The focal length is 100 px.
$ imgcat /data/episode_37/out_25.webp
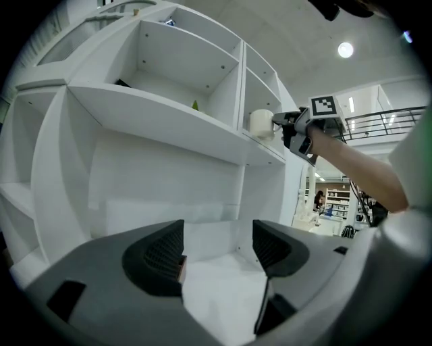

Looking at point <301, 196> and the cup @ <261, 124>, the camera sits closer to the cup @ <261, 124>.
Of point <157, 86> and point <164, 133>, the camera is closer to point <164, 133>.
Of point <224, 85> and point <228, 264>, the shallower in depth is point <224, 85>.
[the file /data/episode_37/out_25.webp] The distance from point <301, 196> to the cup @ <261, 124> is 46.8 inches.
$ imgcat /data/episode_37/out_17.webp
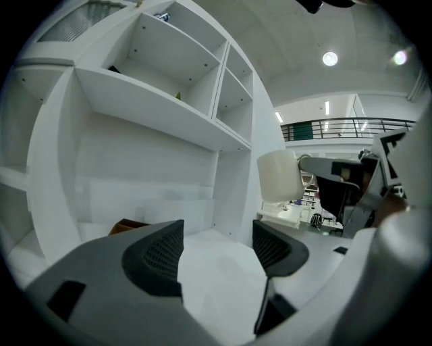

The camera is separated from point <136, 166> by 14.6 inches.
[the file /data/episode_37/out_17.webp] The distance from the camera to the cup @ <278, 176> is 6.6 inches.
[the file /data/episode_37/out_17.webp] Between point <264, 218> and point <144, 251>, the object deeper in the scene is point <264, 218>.
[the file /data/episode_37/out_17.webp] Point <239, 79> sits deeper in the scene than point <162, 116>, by 13.0 inches.
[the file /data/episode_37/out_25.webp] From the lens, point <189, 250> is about 14.6 inches away.
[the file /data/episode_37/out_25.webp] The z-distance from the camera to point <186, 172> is 17.0 inches.
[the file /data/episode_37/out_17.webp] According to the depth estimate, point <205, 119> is 11.5 inches from the camera.
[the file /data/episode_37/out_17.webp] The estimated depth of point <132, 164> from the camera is 14.1 inches.
